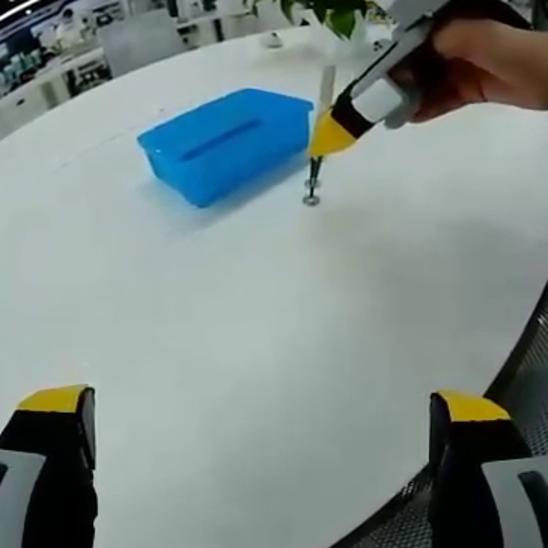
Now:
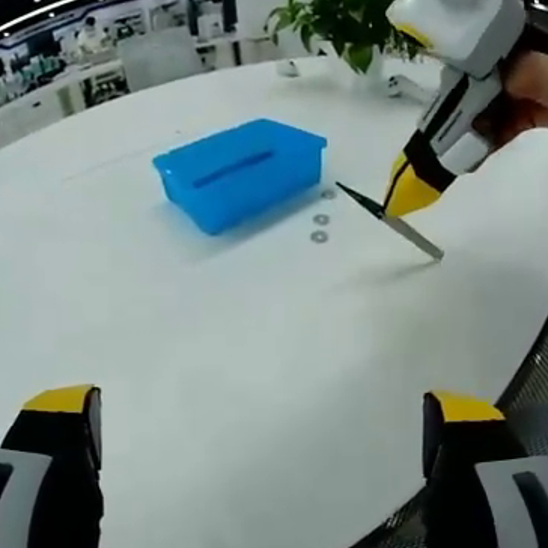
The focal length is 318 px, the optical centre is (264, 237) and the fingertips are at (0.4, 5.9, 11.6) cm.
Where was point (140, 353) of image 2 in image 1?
[134, 336]
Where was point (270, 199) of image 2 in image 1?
[258, 167]
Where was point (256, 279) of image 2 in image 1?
[249, 248]
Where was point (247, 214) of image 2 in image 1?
[236, 184]
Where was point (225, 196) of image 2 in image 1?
[213, 167]
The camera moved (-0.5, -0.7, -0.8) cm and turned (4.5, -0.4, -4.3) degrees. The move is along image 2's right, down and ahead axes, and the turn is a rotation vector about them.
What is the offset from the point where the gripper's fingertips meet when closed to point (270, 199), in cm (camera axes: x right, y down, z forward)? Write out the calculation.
Same point in image 1: (258, 167)
Lens distortion: small
Corrected for the turn = (258, 167) rotated by (-4.5, 0.4, 4.3) degrees = (265, 193)
Disparity in y = 193 - 199 = -6 px, too small to triangulate
Depth ~ 33.0 cm
Right of the camera = (x - centre x) * depth / focal length = (270 - 264) * 33.0 / 318 = 0.6 cm
Down from the camera = (y - centre y) * depth / focal length = (199 - 237) * 33.0 / 318 = -3.9 cm
Offset = (right, down, depth) - fingertips = (0.6, -3.9, 33.0) - (0.4, 5.9, 11.6) = (0.2, -9.8, 21.4) cm
If I closed now, would that point be between the fingertips? no
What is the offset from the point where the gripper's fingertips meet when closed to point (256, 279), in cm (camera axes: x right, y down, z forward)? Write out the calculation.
Same point in image 1: (249, 248)
Lens distortion: small
Corrected for the turn = (249, 248) rotated by (-4.5, 0.4, 4.3) degrees = (249, 272)
Disparity in x = 249 - 256 = -7 px, too small to triangulate
Depth ~ 26.0 cm
Right of the camera = (x - centre x) * depth / focal length = (256 - 264) * 26.0 / 318 = -0.7 cm
Down from the camera = (y - centre y) * depth / focal length = (279 - 237) * 26.0 / 318 = 3.4 cm
Offset = (right, down, depth) - fingertips = (-0.7, 3.4, 26.0) - (0.4, 5.9, 11.6) = (-1.1, -2.5, 14.4) cm
If I closed now, would that point be between the fingertips? no
